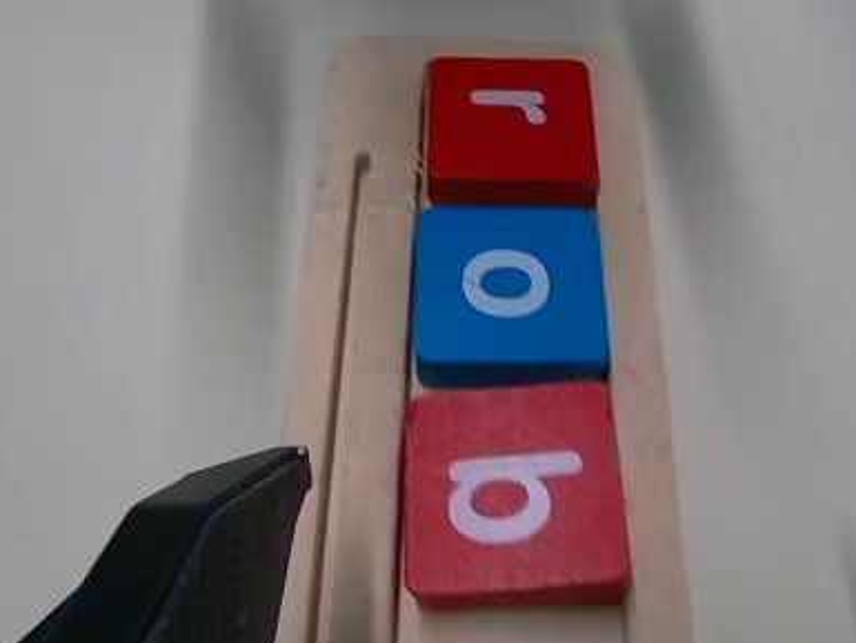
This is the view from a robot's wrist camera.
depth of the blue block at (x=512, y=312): 12.6 cm.
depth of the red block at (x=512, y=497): 11.4 cm.
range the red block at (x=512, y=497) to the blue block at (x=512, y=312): 2.8 cm.
